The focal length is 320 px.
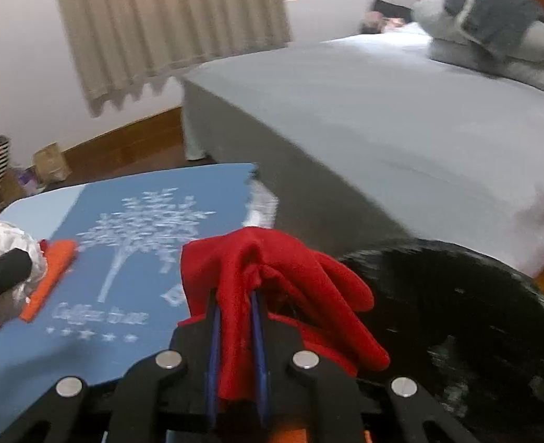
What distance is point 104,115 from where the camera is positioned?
6.318 feet

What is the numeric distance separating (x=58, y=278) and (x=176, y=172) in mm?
265

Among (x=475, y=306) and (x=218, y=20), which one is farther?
(x=218, y=20)

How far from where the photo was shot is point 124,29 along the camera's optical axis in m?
1.62

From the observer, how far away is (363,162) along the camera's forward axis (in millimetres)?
571

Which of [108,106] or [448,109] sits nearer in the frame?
[448,109]

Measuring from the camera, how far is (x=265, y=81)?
1.09m

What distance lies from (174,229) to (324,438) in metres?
0.37

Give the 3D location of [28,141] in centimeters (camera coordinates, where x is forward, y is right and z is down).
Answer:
(171.7, -169.6, -57.5)

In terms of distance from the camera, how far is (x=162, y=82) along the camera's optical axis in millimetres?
1989

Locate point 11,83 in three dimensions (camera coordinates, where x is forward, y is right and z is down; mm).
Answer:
(1456, -1708, -939)

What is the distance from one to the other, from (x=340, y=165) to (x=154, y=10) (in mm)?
1865

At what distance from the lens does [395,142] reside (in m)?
0.58

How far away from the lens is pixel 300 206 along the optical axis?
2.595ft

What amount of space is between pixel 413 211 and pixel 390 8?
104.29 inches

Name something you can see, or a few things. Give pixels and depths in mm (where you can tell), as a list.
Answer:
- bunched cloth (277, 296)
- black bin (470, 349): 273 mm

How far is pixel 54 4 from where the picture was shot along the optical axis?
1344mm

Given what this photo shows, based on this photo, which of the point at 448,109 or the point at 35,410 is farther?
the point at 448,109
